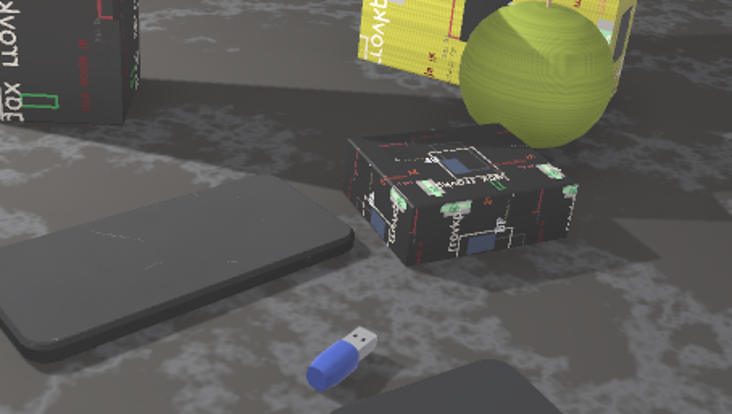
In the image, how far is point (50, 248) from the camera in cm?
35.6

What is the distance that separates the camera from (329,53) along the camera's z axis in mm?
603

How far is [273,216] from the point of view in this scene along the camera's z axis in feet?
1.286

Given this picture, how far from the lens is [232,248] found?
1.204ft

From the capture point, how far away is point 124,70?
0.474 meters

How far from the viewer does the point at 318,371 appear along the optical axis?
0.304m

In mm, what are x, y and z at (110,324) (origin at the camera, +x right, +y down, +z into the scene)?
(-89, 41, 319)

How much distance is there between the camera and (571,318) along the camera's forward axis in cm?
35.9

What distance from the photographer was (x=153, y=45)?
586mm

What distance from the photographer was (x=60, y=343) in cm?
30.8
